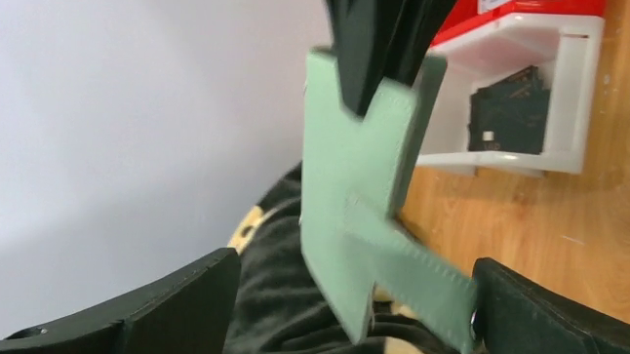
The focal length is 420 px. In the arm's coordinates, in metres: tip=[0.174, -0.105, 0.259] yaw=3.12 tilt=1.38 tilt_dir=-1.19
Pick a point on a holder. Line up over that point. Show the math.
Holder: pixel (360, 197)
Where the gripper would land: (384, 266)
Offset right in the image ≈ -0.006 m
Offset up in the image ≈ 0.027 m
Image right, in the arm's axes = (cos(yaw), sin(yaw)) = (cos(3.12), sin(3.12)) = (-1.000, 0.022)
Image up, in the arm's axes = (-sin(yaw), cos(yaw)) = (-0.022, -1.000)
Move = offset right * image right + offset up * image up = -0.006 * (-1.000, 0.022) + 0.027 * (-0.022, -1.000) = (0.005, -0.027) m
Goal = tip + move = (0.174, -0.105) + (0.005, -0.027) = (0.179, -0.132) m
Length of the move = sqrt(0.005^2 + (-0.027)^2) = 0.027 m
Lined up before moving (within 0.02 m)? 0.027 >= 0.02, so no
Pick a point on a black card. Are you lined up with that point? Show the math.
Black card: pixel (508, 110)
Where the gripper would land: (384, 266)
Offset right in the image ≈ -0.121 m (measured in the arm's xy plane; from this camera angle, the point appears right of the landing spot)
Offset up in the image ≈ 0.172 m
Image right, in the arm's axes = (cos(yaw), sin(yaw)) = (cos(3.12), sin(3.12)) = (-1.000, 0.022)
Image up, in the arm's axes = (-sin(yaw), cos(yaw)) = (-0.022, -1.000)
Move = offset right * image right + offset up * image up = -0.121 * (-1.000, 0.022) + 0.172 * (-0.022, -1.000) = (0.117, -0.175) m
Goal = tip + move = (0.174, -0.105) + (0.117, -0.175) = (0.291, -0.280) m
Length of the move = sqrt(0.117^2 + (-0.175)^2) = 0.211 m
Lined up (within 0.02 m)? 0.211 >= 0.02, so no
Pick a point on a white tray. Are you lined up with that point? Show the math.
White tray: pixel (570, 100)
Where the gripper would land: (384, 266)
Offset right in the image ≈ -0.051 m (measured in the arm's xy plane; from this camera angle, the point appears right of the landing spot)
Offset up in the image ≈ 0.146 m
Image right, in the arm's axes = (cos(yaw), sin(yaw)) = (cos(3.12), sin(3.12)) = (-1.000, 0.022)
Image up, in the arm's axes = (-sin(yaw), cos(yaw)) = (-0.022, -1.000)
Move = offset right * image right + offset up * image up = -0.051 * (-1.000, 0.022) + 0.146 * (-0.022, -1.000) = (0.048, -0.147) m
Goal = tip + move = (0.174, -0.105) + (0.048, -0.147) = (0.222, -0.252) m
Length of the move = sqrt(0.048^2 + (-0.147)^2) = 0.155 m
Lined up (within 0.02 m)? 0.155 >= 0.02, so no
